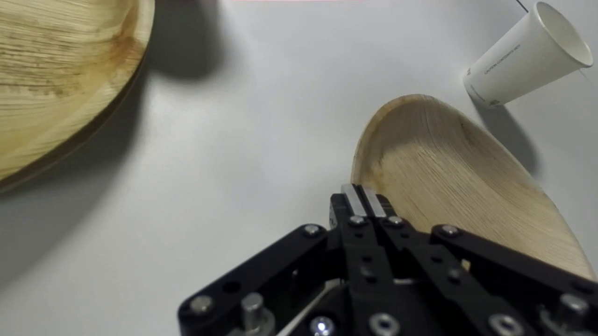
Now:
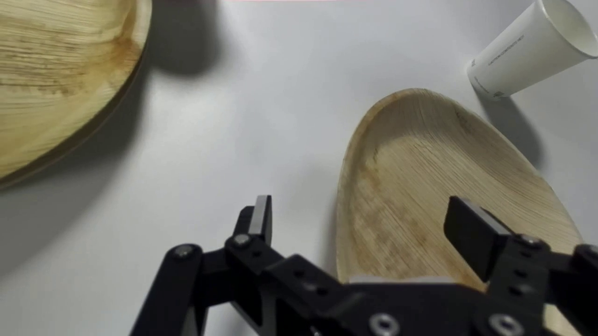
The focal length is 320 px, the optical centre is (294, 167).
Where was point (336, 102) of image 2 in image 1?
[340, 108]
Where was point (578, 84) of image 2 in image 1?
[564, 94]
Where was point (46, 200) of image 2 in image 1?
[36, 211]
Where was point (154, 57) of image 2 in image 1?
[153, 59]
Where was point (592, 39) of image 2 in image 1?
[584, 49]
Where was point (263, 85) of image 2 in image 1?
[266, 90]
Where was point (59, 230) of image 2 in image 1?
[50, 244]
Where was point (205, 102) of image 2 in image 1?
[208, 107]
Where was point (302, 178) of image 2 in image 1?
[309, 186]
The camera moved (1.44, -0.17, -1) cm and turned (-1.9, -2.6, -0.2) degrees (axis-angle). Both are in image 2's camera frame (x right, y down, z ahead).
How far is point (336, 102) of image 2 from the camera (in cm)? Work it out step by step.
Same point in image 1: (340, 108)
Lens distortion: small
With the camera's turn undone = (340, 108) rotated by (1.9, 2.6, 0.2) degrees = (356, 97)
Parallax in x = 356 - 336 = 20 px
Pixels from centre = 356 - 294 = 62 px
Depth = (focal length * move right - pixels from centre * move ahead) / parallax = (320 * 1.44 - 62 * (-1)) / 20 = (460.8 - (-62)) / 20 = 522.8 / 20 = 26.1 cm
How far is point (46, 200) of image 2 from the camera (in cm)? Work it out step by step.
Same point in image 1: (36, 211)
Lens distortion: small
With the camera's turn undone = (36, 211) rotated by (1.9, 2.6, 0.2) degrees = (60, 198)
Parallax in x = 60 - 46 = 14 px
Pixels from centre = 60 - 294 = -234 px
Depth = (focal length * move right - pixels from centre * move ahead) / parallax = (320 * 1.44 - (-234) * (-1)) / 14 = (460.8 - 234) / 14 = 226.8 / 14 = 16.2 cm
